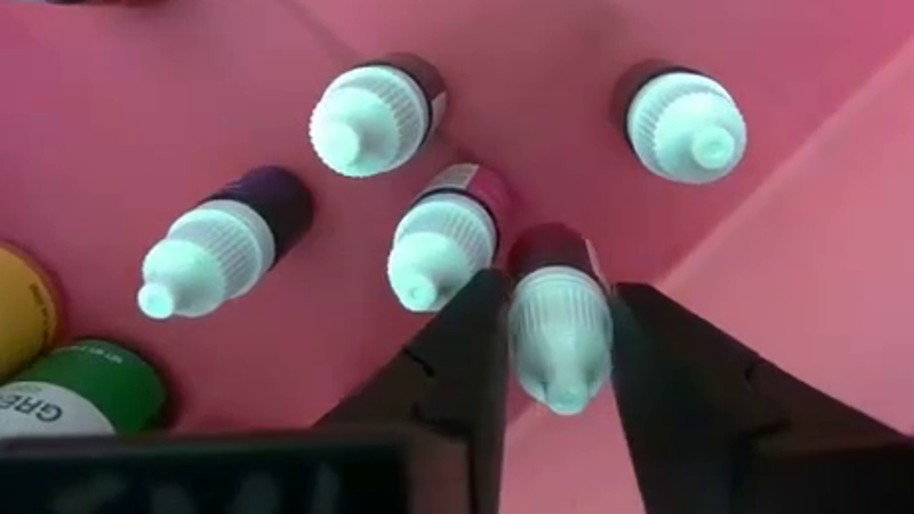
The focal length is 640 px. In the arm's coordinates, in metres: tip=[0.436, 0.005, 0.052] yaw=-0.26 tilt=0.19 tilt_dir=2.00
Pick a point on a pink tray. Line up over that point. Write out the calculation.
Pink tray: pixel (859, 224)
Going straight down, the gripper lands at: (567, 301)
Gap right in the picture ≈ 0.064 m
Gap up in the picture ≈ 0.005 m
Picture right, in the arm's axes = (cos(yaw), sin(yaw)) = (cos(-0.26), sin(-0.26)) = (0.966, -0.257)
Picture up, in the arm's axes = (-sin(yaw), cos(yaw)) = (0.257, 0.966)
Move = gap right · picture right + gap up · picture up = 0.064 · (0.966, -0.257) + 0.005 · (0.257, 0.966) = (0.063, -0.012) m
Goal = tip + move = (0.436, 0.005) + (0.063, -0.012) = (0.499, -0.007) m
Length of the move = √(0.063² + (-0.012)²) = 0.064 m
Already lined up (within 0.02 m)? 0.064 ≥ 0.02, so no
